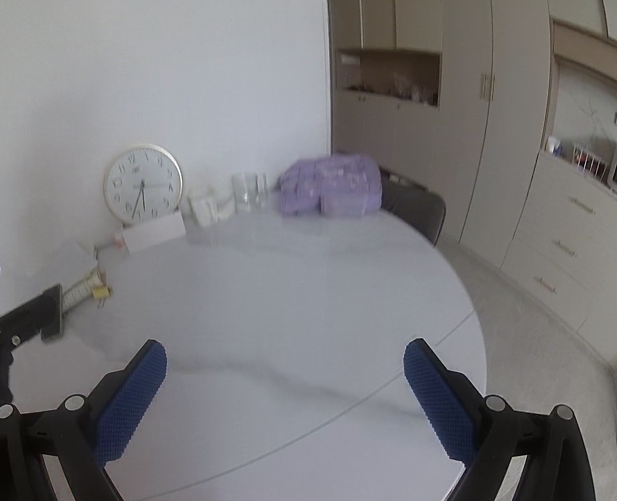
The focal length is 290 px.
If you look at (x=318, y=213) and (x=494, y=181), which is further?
(x=494, y=181)

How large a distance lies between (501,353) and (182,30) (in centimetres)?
198.0

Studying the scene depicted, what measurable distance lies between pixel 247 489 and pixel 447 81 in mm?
2238

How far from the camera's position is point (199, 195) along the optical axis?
83.5 cm

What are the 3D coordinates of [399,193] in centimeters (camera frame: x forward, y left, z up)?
(92.6, -30.7, 19.1)

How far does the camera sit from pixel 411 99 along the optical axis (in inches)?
82.03

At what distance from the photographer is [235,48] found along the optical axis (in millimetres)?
717

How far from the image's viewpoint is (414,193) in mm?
889

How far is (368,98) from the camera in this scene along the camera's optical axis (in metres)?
2.254

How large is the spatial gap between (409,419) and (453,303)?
12.03 inches

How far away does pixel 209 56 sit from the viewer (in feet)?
2.262

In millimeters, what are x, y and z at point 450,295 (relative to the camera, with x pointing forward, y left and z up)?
(619, -337, -102)

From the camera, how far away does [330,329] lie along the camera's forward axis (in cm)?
55.2

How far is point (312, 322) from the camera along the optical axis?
0.566 meters

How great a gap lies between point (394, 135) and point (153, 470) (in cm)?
248.9

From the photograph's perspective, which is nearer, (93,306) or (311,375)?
(311,375)

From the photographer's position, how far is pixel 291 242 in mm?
790

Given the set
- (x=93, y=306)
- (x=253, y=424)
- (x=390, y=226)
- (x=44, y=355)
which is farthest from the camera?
(x=390, y=226)

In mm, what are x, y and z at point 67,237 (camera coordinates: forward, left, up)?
(685, 763, 50)

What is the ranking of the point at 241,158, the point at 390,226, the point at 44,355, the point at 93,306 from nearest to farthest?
the point at 44,355 → the point at 93,306 → the point at 390,226 → the point at 241,158

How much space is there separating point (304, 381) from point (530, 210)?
178.4cm

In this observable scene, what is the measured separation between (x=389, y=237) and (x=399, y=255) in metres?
0.084

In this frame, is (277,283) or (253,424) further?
(277,283)
